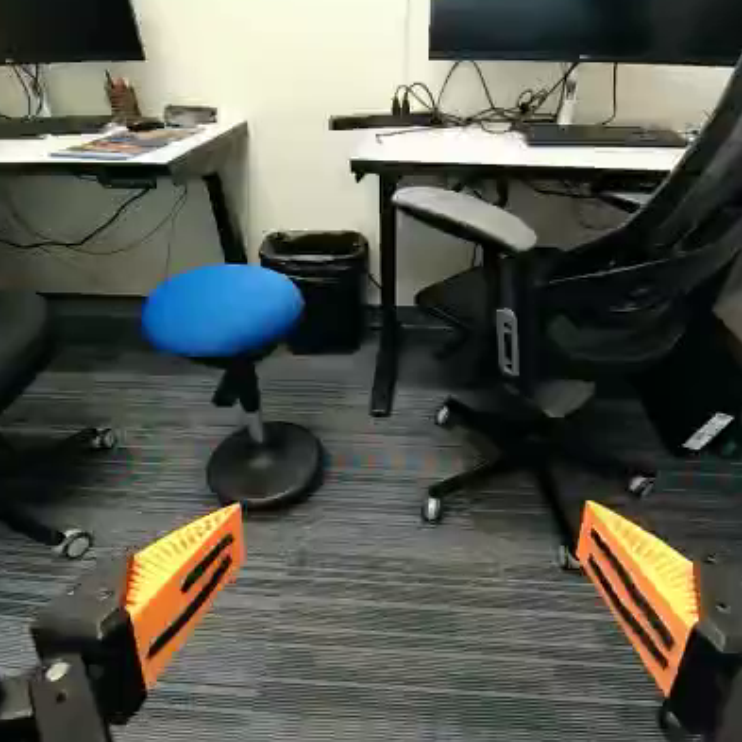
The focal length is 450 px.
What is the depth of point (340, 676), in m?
0.917
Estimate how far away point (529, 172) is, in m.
1.040
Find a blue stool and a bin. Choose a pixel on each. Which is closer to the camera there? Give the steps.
Blue stool: pixel (225, 312), depth: about 87.0 cm
Bin: pixel (316, 291), depth: about 161.9 cm
Comparison: 87.0 < 161.9
Closer: blue stool
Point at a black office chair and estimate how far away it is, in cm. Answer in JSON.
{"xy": [591, 301], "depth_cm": 72.4}
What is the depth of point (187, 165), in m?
1.161
